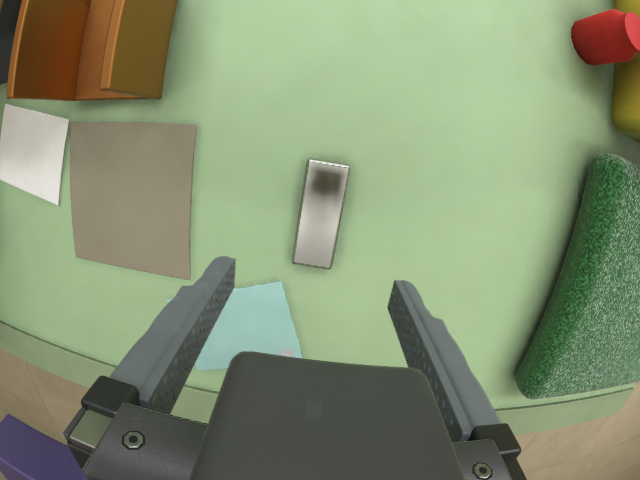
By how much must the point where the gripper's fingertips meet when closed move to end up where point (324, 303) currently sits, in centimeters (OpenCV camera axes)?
(0.7, 3.5, 13.0)

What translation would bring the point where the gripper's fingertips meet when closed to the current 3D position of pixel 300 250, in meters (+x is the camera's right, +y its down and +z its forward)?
(-0.013, -0.014, 0.106)

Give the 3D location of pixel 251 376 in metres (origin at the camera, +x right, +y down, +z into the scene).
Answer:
(-0.009, 0.019, 0.042)

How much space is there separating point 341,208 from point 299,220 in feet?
0.115

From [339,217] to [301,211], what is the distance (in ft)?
0.101

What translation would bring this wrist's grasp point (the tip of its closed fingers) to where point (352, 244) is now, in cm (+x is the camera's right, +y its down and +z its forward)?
(3.1, -1.9, 11.2)

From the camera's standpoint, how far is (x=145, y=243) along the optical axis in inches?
10.92

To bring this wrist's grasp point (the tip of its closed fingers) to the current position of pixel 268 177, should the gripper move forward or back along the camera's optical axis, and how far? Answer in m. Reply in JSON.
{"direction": "forward", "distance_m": 0.095}

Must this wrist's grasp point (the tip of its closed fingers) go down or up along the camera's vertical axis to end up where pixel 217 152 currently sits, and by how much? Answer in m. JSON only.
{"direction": "up", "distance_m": 0.094}

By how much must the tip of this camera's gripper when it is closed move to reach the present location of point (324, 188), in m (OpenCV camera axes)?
(0.007, -0.063, 0.089)

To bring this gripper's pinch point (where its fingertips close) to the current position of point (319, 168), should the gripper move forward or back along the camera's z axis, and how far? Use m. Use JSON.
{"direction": "forward", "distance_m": 0.085}

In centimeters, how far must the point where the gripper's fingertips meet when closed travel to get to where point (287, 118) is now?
14.4

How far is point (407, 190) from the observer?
26.4cm

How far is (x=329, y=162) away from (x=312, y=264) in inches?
3.37

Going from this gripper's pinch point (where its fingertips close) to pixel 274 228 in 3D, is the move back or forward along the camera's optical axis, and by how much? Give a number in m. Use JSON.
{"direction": "forward", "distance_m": 0.108}

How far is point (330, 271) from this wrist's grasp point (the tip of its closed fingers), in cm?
12.1

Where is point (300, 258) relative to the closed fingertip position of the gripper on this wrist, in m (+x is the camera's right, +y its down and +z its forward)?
(-0.013, -0.007, 0.108)

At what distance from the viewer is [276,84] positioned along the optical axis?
238mm

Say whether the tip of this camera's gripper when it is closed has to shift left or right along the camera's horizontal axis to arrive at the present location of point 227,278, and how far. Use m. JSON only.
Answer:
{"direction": "left", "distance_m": 0.039}

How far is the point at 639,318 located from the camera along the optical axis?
0.253 metres
